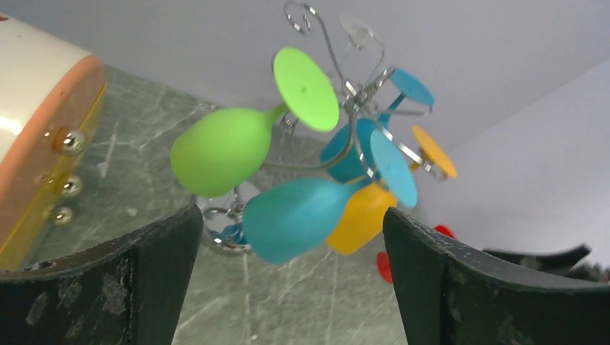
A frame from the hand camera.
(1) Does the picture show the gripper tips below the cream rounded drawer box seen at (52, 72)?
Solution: Yes.
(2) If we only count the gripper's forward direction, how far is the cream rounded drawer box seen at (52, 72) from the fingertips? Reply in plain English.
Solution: 10.9 centimetres in the pointing direction.
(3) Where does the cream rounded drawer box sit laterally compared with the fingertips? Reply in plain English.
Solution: Something like 17.1 centimetres to the left.
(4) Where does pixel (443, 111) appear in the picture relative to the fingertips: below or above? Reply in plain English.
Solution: In the picture, pixel (443, 111) is above the fingertips.
